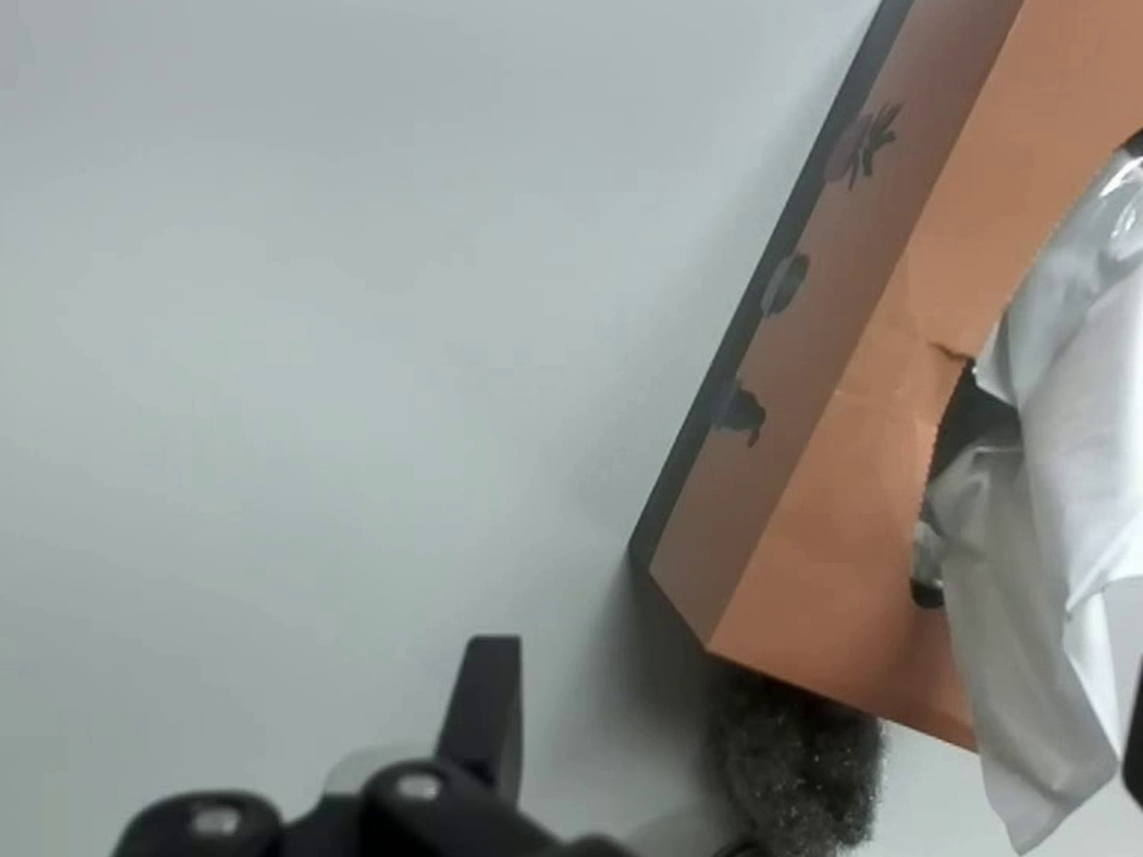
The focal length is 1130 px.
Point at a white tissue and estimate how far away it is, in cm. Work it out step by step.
Location: (1049, 491)
Edge pixels: (989, 798), (1106, 168)
Apparent size = √((1106 − 989)² + (798 − 168)²) = 641 px
True size ≈ 18.2 cm
Depth = focal length × true size ÷ apparent size = 1130 × 18.2 ÷ 641 = 32.1 cm
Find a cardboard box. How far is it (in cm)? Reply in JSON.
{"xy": [1001, 88], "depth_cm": 31.2}
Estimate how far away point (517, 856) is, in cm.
10.0
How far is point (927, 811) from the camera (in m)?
0.519
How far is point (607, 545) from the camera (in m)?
0.460
